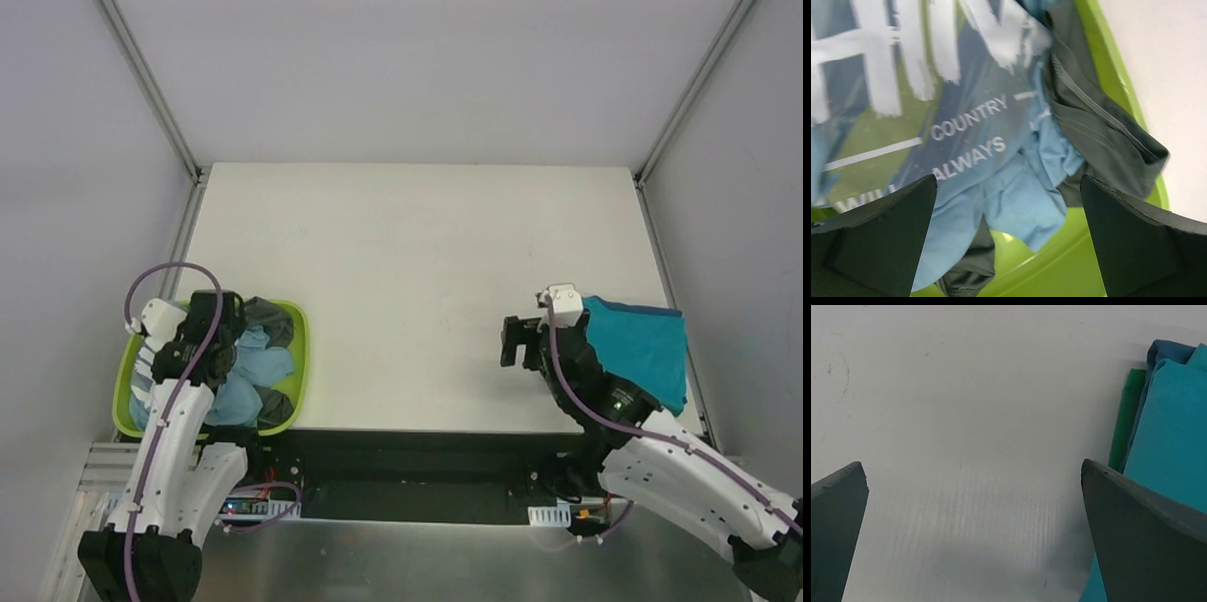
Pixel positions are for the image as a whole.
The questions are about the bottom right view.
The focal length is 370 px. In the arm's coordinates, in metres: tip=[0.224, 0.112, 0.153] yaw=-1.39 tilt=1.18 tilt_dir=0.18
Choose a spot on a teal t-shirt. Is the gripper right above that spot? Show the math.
Teal t-shirt: pixel (1204, 449)
Going straight down, the gripper lands at: (975, 502)
Gap right in the image ~ 0.144 m
Gap up in the image ~ 0.024 m
Image right, in the arm's axes = (cos(yaw), sin(yaw)) = (cos(-1.39), sin(-1.39)) = (0.180, -0.984)
Image up, in the arm's axes = (-sin(yaw), cos(yaw)) = (0.984, 0.180)
Move = gap right * image right + gap up * image up = 0.144 * (0.180, -0.984) + 0.024 * (0.984, 0.180) = (0.050, -0.137) m
Target = tip + move = (0.224, 0.112) + (0.050, -0.137) = (0.274, -0.025) m
Distance to move = sqrt(0.050**2 + (-0.137)**2) = 0.146 m
Lined up (within 0.02 m)? 0.146 >= 0.02, so no
